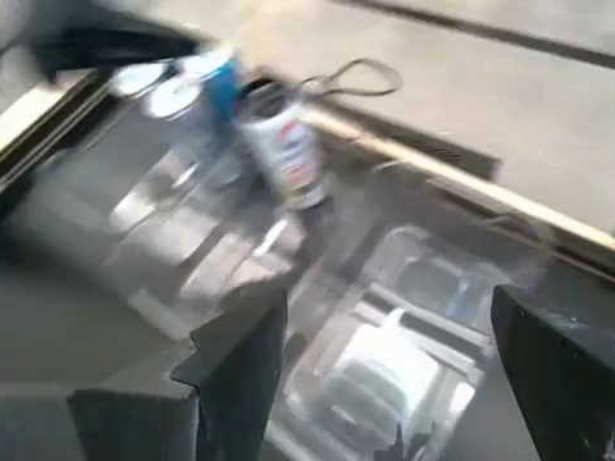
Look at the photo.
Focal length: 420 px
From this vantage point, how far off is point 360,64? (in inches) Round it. Approx. 71 inches
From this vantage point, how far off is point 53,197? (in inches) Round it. Approx. 25 inches
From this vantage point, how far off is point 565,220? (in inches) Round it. Approx. 16 inches
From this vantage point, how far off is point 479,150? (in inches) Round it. Approx. 57 inches
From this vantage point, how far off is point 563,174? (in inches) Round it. Approx. 52 inches
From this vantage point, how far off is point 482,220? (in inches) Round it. Approx. 17 inches
